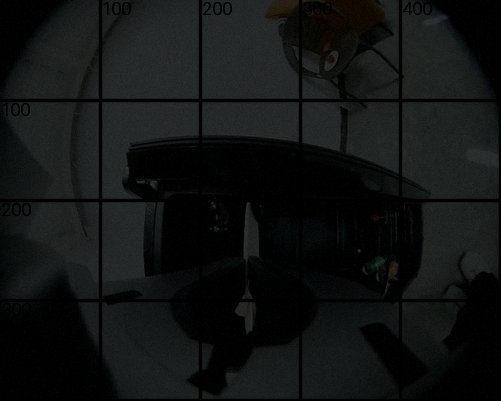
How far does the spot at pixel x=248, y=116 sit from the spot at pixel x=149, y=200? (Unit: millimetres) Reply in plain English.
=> The real-world distance between the spot at pixel x=149, y=200 and the spot at pixel x=248, y=116 is approximately 690 mm.
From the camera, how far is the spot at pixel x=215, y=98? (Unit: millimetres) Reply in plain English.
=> By my estimate, the spot at pixel x=215, y=98 is 565 mm from the camera.
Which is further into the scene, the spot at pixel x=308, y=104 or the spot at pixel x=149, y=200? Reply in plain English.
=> Checking the spot at pixel x=308, y=104 against the spot at pixel x=149, y=200, the farther from the camera turns out to be the spot at pixel x=308, y=104.
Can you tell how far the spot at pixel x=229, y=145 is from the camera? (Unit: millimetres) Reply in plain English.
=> The z-distance from the camera to the spot at pixel x=229, y=145 is 105 mm.
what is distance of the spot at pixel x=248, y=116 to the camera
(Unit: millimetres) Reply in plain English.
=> Along the camera's viewing axis, the spot at pixel x=248, y=116 is 610 mm out.
